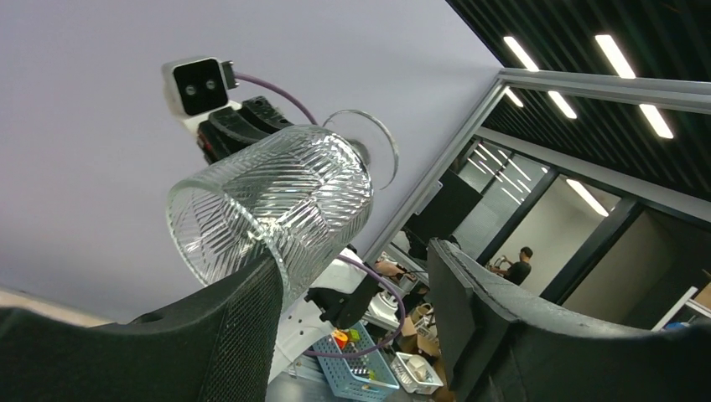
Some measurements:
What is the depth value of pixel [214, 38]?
~0.664 meters
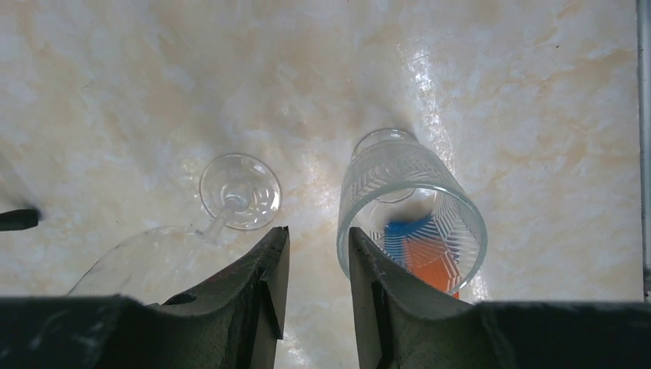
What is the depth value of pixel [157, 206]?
~0.287 meters
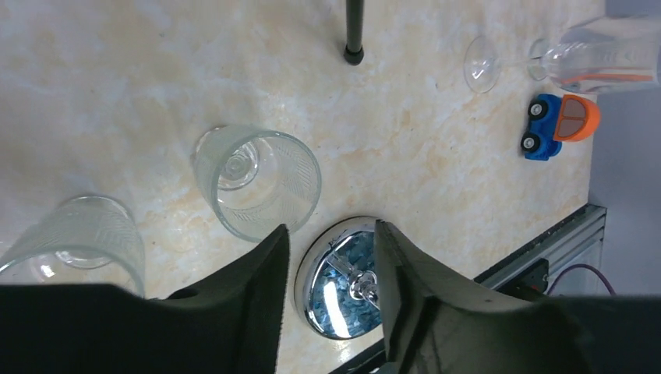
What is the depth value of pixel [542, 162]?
~0.544 meters
